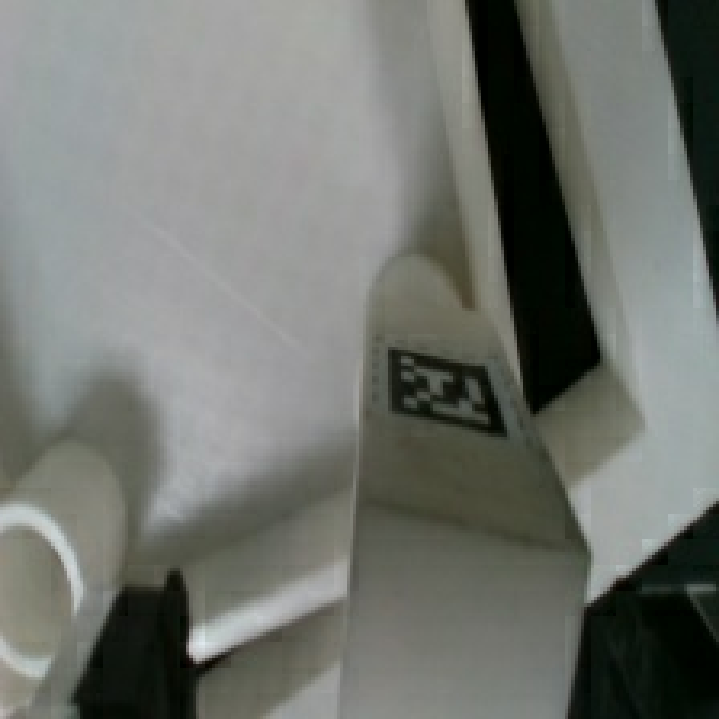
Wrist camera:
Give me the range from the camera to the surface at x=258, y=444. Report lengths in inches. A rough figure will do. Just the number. 6
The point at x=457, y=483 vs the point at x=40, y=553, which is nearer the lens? point at x=457, y=483
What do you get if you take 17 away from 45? 28
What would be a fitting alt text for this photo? A close-up of pale plastic-looking parts, one carrying a black and white square-patterned marker.
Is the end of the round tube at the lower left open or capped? Open
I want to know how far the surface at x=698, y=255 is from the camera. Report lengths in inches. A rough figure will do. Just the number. 5
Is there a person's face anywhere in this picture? No, there is no face in the picture.
